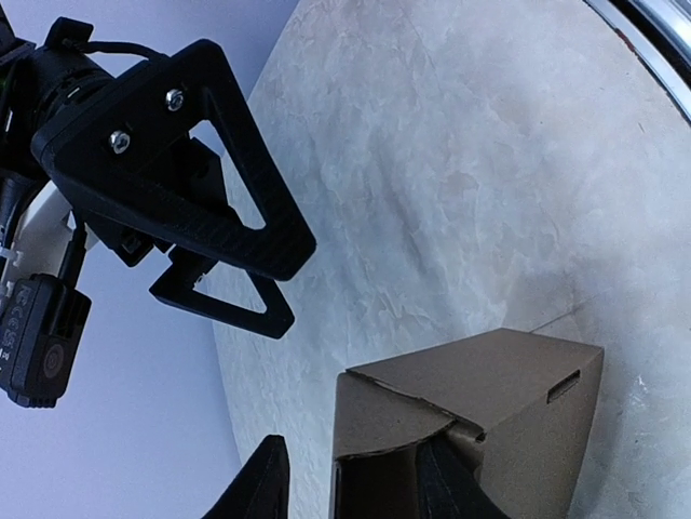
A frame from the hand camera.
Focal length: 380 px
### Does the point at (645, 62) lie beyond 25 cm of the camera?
No

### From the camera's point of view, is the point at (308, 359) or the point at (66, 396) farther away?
point at (66, 396)

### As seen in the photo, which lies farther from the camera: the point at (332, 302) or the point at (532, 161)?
point at (332, 302)

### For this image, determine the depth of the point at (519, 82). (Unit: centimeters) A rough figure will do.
17

